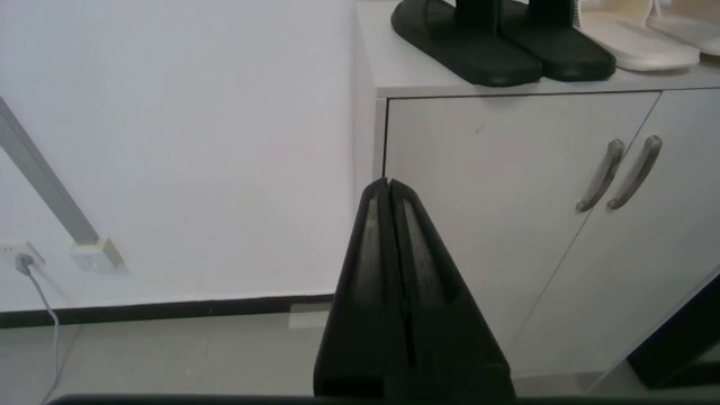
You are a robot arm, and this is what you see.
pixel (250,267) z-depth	81.2 centimetres
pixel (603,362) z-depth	68.6 centimetres
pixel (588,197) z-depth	38.3 centimetres
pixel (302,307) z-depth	92.7 centimetres
